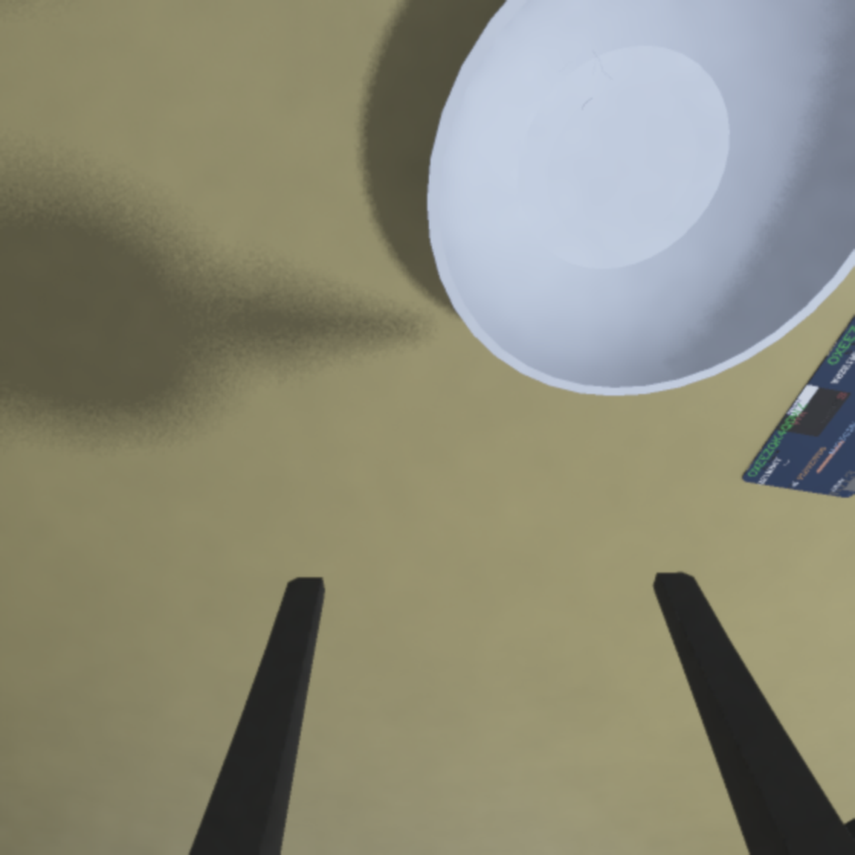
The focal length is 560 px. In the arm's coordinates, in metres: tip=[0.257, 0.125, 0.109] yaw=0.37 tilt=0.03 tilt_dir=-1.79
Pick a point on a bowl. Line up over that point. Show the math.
Bowl: pixel (646, 183)
Where the gripper would land: (468, 328)
Offset right in the picture ≈ 0.054 m
Offset up in the picture ≈ 0.051 m
Picture right, in the arm's axes = (cos(yaw), sin(yaw)) = (cos(0.37), sin(0.37)) = (0.932, 0.362)
Picture up, in the arm's axes = (-sin(yaw), cos(yaw)) = (-0.362, 0.932)
Move = offset right · picture right + offset up · picture up = 0.054 · (0.932, 0.362) + 0.051 · (-0.362, 0.932) = (0.032, 0.067) m
Target = tip + move = (0.257, 0.125) + (0.032, 0.067) = (0.289, 0.192) m
Length of the move = √(0.032² + 0.067²) = 0.074 m
Lined up already (within 0.02 m)? 0.074 ≥ 0.02, so no
